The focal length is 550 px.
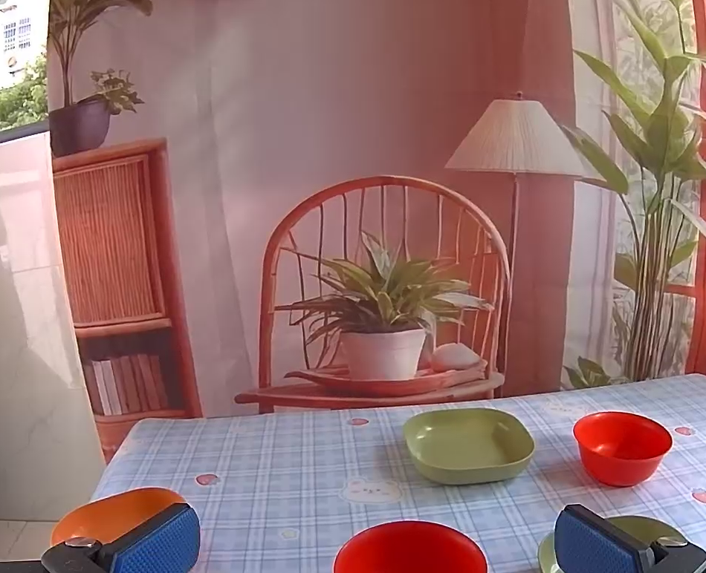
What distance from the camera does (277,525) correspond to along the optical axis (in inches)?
20.52

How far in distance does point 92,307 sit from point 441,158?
0.62 meters

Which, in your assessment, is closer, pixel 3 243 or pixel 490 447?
pixel 490 447

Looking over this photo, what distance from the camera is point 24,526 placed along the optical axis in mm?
1259

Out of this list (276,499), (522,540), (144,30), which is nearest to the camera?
(522,540)

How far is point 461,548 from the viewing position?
407 millimetres

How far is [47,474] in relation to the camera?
4.158 feet

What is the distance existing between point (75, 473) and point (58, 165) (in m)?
0.85

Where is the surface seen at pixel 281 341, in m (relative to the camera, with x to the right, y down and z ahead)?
(-0.119, 0.091, 0.919)

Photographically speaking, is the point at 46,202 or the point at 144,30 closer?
the point at 144,30

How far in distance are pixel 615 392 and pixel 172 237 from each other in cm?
74.1

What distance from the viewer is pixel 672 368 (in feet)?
3.22

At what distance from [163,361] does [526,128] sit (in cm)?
71.8

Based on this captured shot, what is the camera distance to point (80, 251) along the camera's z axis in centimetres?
85.1

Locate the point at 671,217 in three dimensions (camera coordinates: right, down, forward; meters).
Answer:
(0.590, -0.151, 0.918)

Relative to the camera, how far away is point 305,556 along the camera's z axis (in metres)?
0.47

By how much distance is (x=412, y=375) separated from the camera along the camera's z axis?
942 mm

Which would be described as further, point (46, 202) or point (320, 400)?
point (46, 202)

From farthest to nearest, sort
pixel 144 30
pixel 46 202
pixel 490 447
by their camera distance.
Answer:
pixel 46 202 > pixel 144 30 > pixel 490 447

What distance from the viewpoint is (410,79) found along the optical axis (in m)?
0.84

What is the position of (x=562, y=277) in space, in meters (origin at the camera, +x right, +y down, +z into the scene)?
(0.366, -0.024, 0.934)

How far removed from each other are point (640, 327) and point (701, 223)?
0.25m

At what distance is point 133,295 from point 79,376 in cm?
49.3
